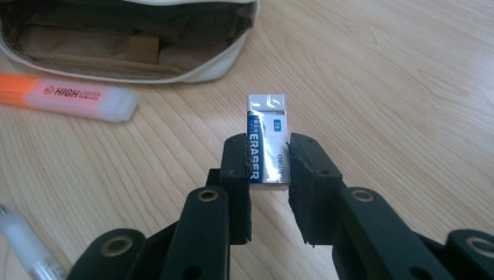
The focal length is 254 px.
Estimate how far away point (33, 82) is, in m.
0.189
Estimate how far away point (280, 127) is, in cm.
9.4
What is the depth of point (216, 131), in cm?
17.2
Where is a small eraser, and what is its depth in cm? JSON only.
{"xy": [267, 137], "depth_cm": 9.3}
